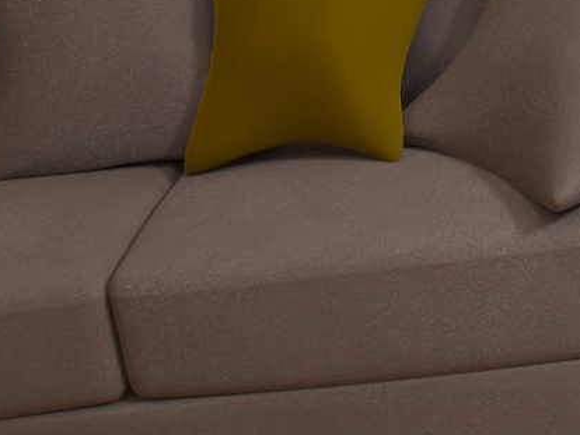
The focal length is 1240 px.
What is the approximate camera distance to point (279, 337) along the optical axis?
2.18 m

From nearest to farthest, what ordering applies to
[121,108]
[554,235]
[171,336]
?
[554,235], [171,336], [121,108]

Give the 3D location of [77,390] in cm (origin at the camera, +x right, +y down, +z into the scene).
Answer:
(-38, 31, 227)

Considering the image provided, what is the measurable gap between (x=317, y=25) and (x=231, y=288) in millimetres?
623

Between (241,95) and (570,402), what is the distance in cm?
93

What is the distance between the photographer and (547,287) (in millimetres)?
2097

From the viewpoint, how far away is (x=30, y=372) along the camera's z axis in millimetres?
2261

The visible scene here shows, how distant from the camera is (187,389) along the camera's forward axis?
2243mm

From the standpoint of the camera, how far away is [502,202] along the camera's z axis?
2188 millimetres

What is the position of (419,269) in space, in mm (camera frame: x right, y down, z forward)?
(217, 86, 2112)

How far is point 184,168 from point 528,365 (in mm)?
1076

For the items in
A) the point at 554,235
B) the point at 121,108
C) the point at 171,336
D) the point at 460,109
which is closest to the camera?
the point at 554,235

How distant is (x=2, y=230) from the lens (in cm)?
251

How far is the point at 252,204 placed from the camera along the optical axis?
2399 millimetres

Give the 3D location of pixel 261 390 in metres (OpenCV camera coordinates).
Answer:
(-0.05, 0.31, 2.24)

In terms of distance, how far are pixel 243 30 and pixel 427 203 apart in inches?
25.0

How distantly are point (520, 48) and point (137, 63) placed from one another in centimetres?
94

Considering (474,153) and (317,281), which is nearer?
(317,281)

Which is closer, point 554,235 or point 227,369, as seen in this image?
point 554,235

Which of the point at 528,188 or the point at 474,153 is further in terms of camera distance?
the point at 474,153

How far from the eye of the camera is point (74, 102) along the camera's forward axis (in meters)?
2.85

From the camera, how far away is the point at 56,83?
2.86m

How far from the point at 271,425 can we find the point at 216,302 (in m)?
0.25
